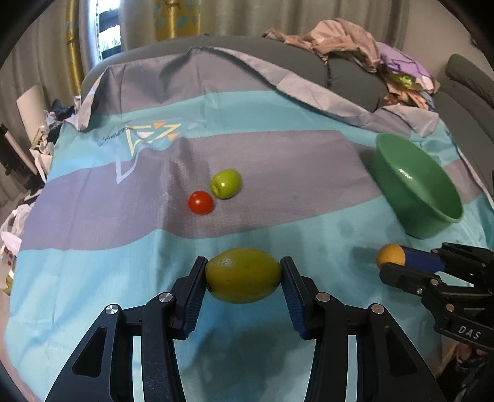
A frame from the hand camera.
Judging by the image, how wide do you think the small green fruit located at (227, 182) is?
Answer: 1.6 in
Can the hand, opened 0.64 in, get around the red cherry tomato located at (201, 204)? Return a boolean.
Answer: false
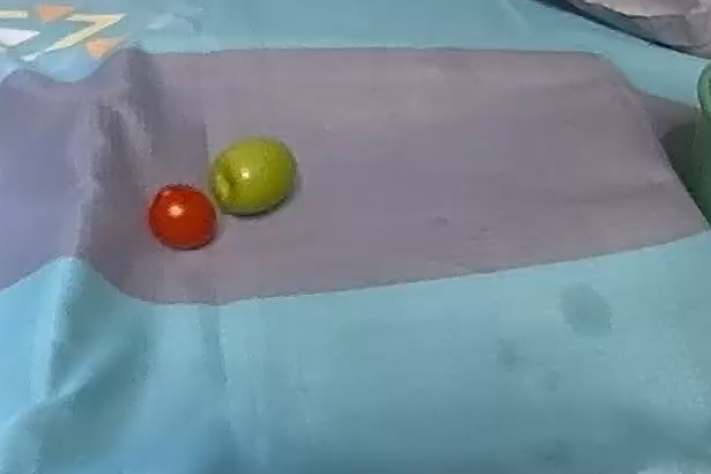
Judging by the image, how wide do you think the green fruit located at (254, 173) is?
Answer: 1.5 in
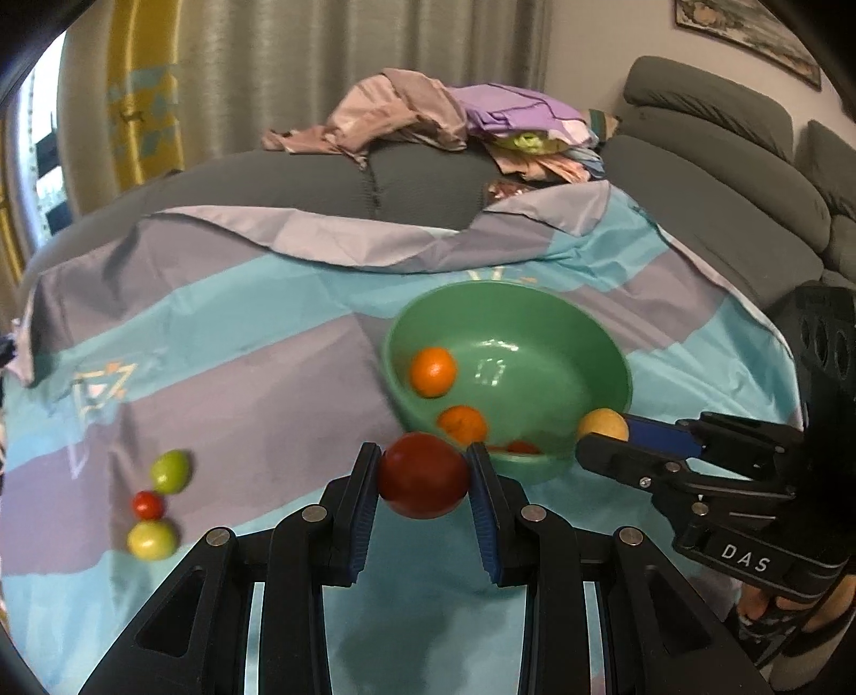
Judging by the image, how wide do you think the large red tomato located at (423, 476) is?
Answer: 1.2 in
